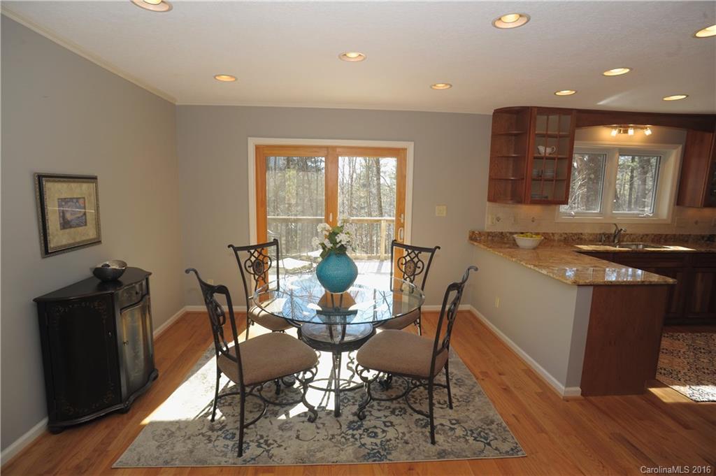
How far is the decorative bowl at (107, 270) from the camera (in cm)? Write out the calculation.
Edge pixels: (92, 272), (127, 267)
True size: about 25.9 cm
Size in the image = sqrt((127 - 92)^2 + (272 - 267)^2) = 35 px
Focal length: about 360 px
Depth = focal length * true size / size in the image = 360 * 25.9 / 35 = 266.4 cm
